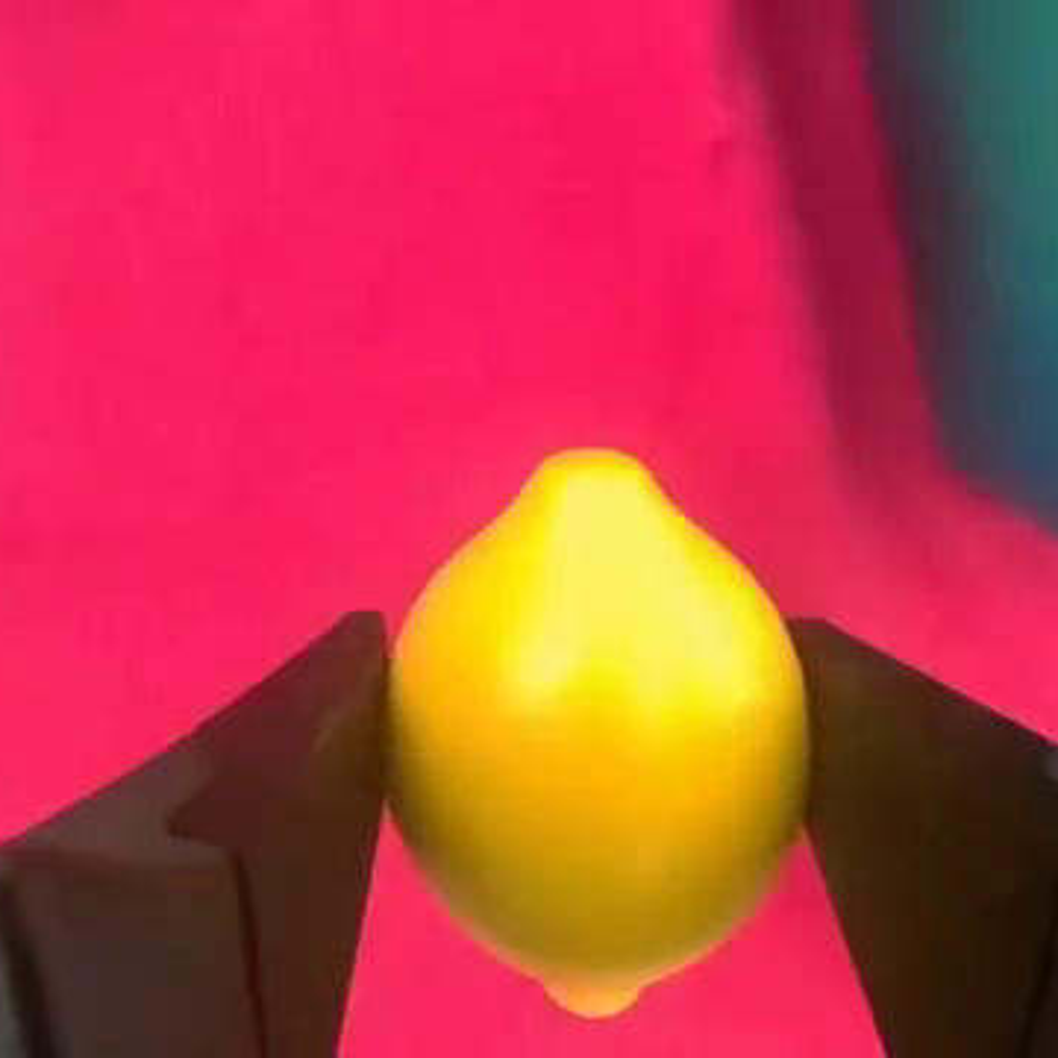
- Would a 7.5 centimeters slot accommodate the yellow lemon widthwise? Answer yes or no.
= Yes
- What's the distance from my viewpoint to the yellow lemon, in centimetres? Digits only.
= 8
